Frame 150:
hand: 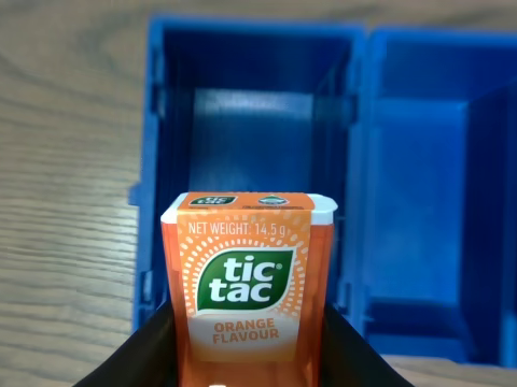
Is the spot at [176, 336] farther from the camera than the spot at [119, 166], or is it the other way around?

the spot at [119, 166]

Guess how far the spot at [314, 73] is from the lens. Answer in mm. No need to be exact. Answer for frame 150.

199 millimetres

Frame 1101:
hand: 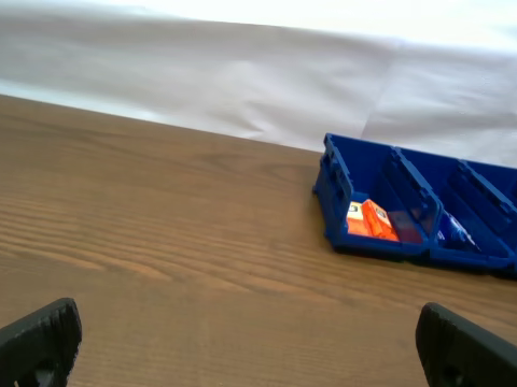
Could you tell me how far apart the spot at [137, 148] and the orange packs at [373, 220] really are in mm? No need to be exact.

346 millimetres

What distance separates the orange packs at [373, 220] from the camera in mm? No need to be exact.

414 millimetres

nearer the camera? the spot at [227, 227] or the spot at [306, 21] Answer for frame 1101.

the spot at [227, 227]

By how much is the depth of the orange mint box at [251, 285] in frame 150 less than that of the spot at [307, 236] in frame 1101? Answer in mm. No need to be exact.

344 millimetres

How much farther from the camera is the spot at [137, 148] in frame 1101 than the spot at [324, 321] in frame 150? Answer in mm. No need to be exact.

435 millimetres

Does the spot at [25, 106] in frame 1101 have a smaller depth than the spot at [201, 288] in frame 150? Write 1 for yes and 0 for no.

0

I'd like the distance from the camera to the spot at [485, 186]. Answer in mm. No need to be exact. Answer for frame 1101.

441 millimetres

